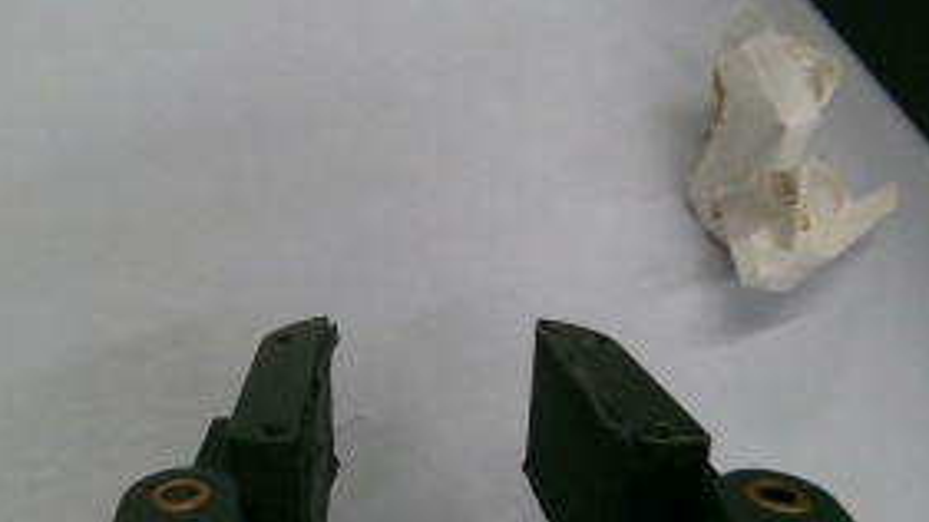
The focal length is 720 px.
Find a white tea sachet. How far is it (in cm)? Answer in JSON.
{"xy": [771, 199], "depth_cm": 13.5}
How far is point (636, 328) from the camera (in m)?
0.142
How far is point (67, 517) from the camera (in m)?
0.124
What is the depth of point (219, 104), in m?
0.154
